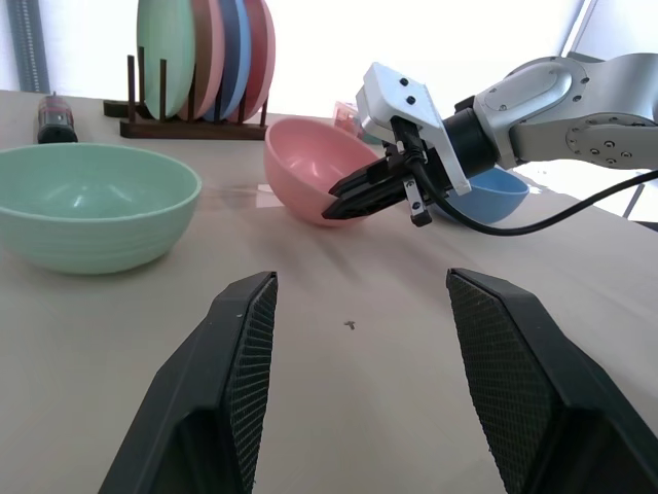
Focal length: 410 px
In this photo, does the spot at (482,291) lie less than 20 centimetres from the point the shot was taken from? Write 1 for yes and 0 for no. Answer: 1
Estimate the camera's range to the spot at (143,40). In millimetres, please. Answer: 550 millimetres.
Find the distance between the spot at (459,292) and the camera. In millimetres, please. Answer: 98 millimetres.
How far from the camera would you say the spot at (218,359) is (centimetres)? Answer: 6.5 centimetres.
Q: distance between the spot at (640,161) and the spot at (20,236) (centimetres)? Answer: 38.1 centimetres.
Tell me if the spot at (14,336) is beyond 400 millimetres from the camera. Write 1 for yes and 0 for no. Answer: 0
